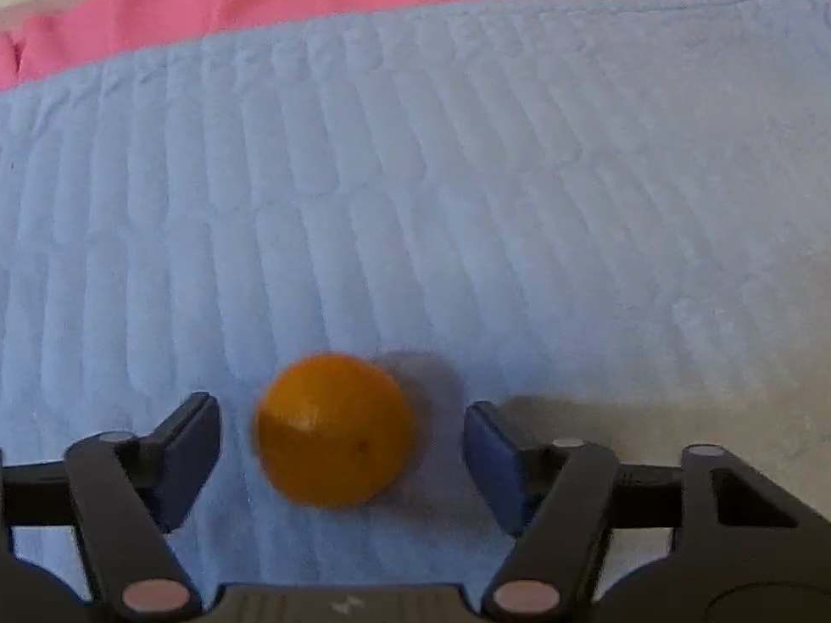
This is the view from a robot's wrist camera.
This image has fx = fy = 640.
From where the picture was taken, the larger orange seen at 334,431 is about 15 cm away.
The larger orange seen at 334,431 has a width of 4 cm.
